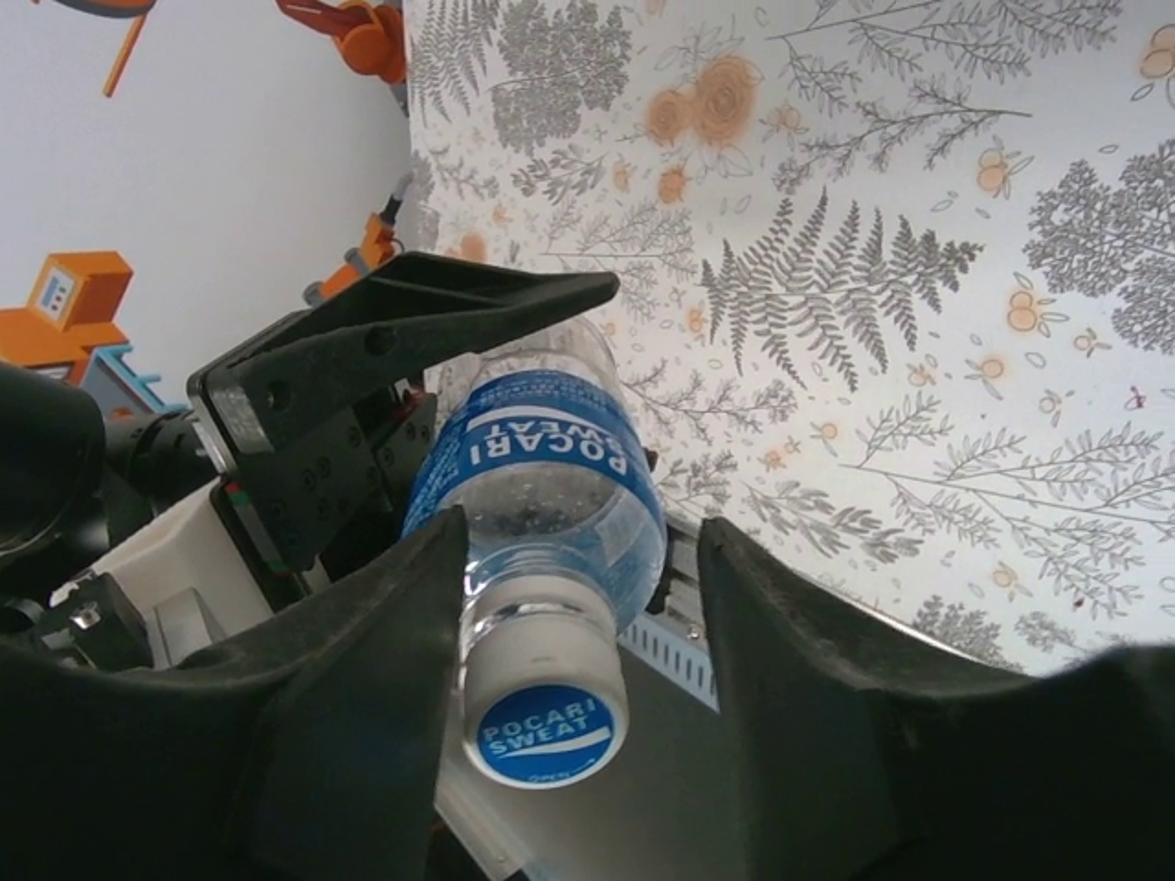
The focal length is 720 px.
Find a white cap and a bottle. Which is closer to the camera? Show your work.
White cap: at (544, 680), depth ≈ 12.0 cm
Bottle: at (540, 457), depth ≈ 15.7 cm
Compare the depths: 12.0 < 15.7
Answer: white cap
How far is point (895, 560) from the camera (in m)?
0.369
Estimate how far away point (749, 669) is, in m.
0.103
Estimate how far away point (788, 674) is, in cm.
8.4
